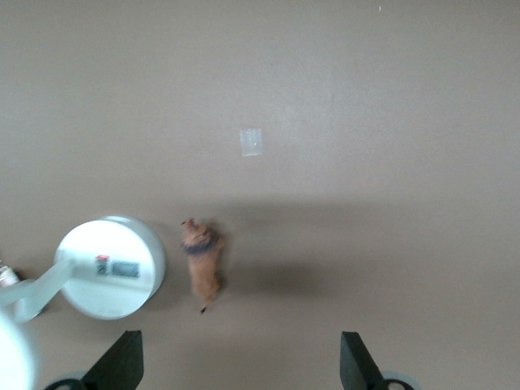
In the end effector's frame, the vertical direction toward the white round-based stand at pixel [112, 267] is down.
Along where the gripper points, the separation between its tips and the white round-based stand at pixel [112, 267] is 0.227 meters.
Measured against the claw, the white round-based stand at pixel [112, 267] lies left.
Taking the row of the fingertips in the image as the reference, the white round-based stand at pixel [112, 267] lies above it.
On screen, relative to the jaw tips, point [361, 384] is lower.
